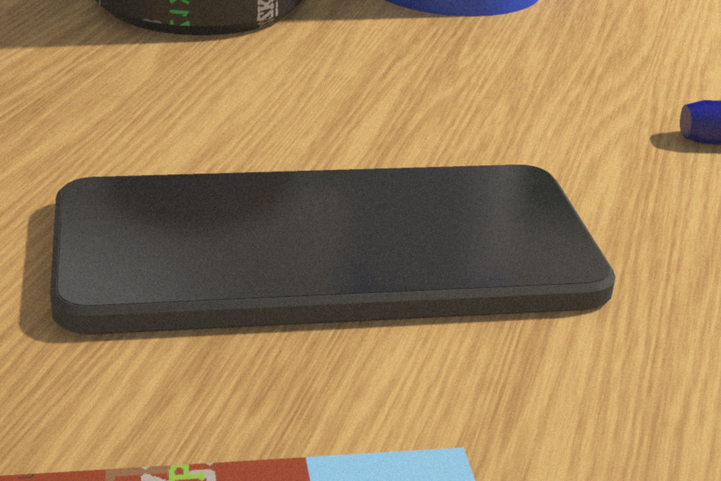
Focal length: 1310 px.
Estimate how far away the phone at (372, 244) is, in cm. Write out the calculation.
Physical size ≈ 14.3 cm
Edge pixels: (52, 257), (591, 236)
Apparent size = √((591 - 52)² + (257 - 236)²) = 539 px
Distance from the camera = focal length × physical size / apparent size = 1310 × 14.3 / 539 = 34.8 cm
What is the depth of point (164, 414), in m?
0.293
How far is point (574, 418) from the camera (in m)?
0.301
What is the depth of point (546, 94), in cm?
45.9
